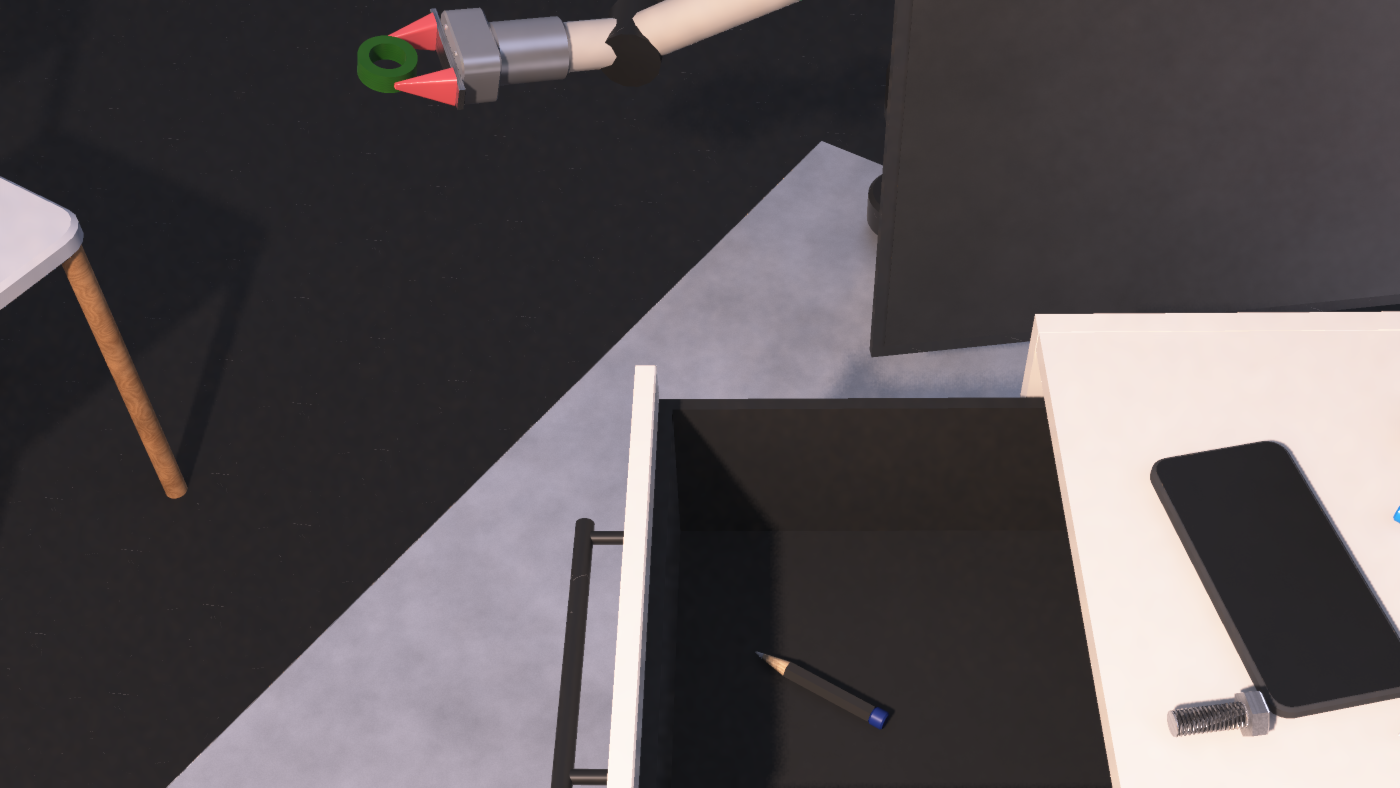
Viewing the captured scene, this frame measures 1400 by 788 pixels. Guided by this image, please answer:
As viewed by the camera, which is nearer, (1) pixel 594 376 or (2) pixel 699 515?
(2) pixel 699 515

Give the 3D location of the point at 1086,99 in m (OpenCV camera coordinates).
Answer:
(0.247, -0.188, 0.984)

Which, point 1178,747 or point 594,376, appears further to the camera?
point 594,376

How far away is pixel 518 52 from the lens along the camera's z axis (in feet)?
4.474

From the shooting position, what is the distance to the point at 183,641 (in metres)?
1.877

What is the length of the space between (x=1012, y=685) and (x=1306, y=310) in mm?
454

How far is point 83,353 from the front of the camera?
221.7 cm

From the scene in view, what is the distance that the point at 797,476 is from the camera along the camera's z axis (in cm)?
91.6

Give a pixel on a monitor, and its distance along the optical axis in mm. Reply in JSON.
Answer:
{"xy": [1134, 163], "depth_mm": 1028}

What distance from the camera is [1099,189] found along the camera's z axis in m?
1.042

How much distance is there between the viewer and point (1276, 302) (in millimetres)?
1144

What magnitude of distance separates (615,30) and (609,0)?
4.726 feet

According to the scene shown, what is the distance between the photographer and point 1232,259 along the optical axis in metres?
1.105

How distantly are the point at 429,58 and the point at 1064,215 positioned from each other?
1836mm

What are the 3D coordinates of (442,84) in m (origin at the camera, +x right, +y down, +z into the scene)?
(-0.223, -0.268, 1.336)

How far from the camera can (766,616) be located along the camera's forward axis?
0.913 m

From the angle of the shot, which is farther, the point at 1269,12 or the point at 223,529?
the point at 223,529

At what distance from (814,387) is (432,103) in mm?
1502
